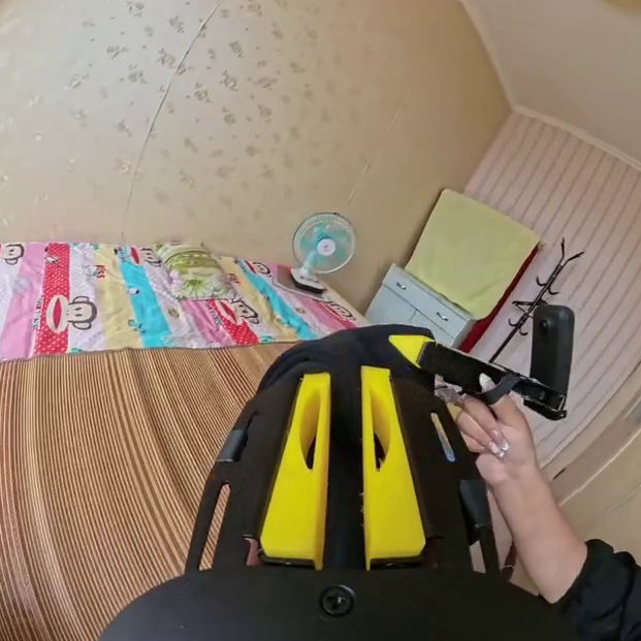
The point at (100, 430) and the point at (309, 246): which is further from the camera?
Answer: point at (309, 246)
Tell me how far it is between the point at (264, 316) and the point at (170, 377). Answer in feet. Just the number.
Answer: 2.0
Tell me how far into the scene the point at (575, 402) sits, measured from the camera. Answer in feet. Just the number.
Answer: 5.9
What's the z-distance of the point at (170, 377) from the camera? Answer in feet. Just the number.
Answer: 2.4
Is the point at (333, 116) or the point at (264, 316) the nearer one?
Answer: point at (264, 316)
